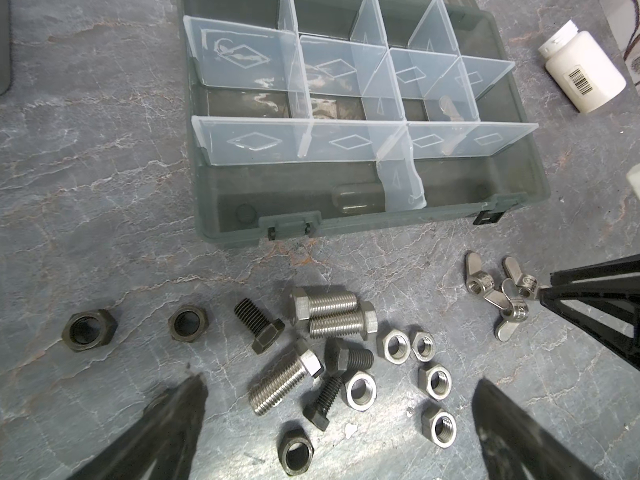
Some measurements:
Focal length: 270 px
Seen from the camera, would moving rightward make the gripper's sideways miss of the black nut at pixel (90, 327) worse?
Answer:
Yes.
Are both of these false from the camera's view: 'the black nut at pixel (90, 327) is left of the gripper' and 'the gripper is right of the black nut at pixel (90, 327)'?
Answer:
No.
